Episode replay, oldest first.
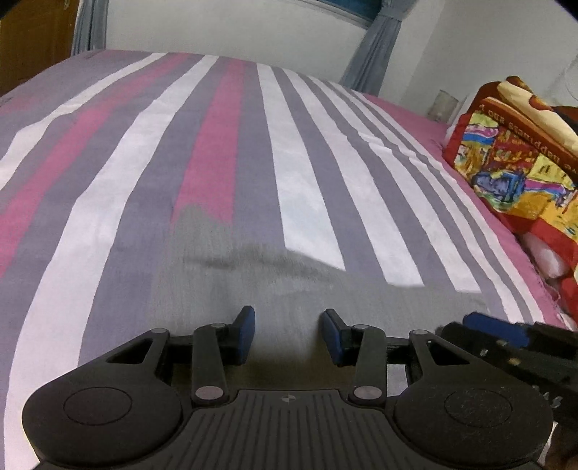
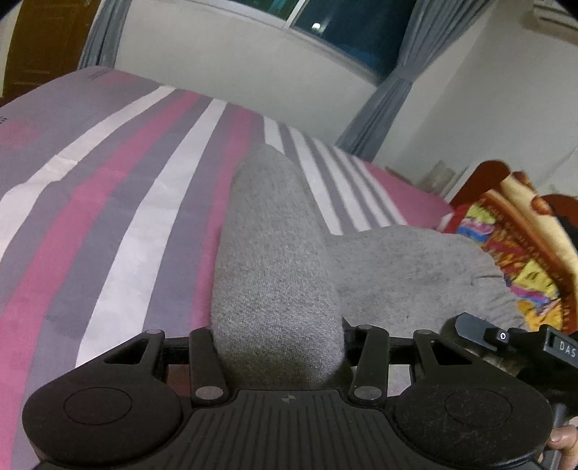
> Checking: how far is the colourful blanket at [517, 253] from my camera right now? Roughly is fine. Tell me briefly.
Close to 0.55 metres.
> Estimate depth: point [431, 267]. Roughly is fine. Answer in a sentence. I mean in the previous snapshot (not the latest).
Its depth is about 0.28 metres.
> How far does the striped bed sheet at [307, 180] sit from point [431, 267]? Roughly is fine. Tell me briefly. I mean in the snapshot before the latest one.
Roughly 0.18 metres in a straight line.
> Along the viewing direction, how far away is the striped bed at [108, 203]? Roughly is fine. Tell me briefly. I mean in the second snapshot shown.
Roughly 0.30 metres from the viewpoint.
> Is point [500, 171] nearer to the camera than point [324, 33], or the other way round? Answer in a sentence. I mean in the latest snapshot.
Point [500, 171] is nearer.
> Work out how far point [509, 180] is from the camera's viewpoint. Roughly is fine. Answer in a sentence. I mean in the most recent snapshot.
The camera is 0.61 metres from point [509, 180].
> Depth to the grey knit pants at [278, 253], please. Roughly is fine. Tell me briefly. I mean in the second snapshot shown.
Roughly 0.12 metres from the viewpoint.
